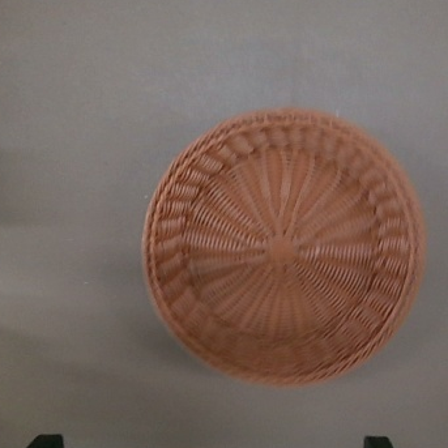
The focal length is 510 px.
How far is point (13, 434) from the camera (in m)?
0.647
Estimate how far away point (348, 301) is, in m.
0.583
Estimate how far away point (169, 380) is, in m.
0.625
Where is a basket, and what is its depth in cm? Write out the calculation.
Location: (285, 238)
Edges: (144, 246), (423, 246)
Size in pixels = 423 - 144 = 279 px
True size: about 29.0 cm
Depth = focal length * true size / size in pixels = 510 * 29.0 / 279 = 53.0 cm
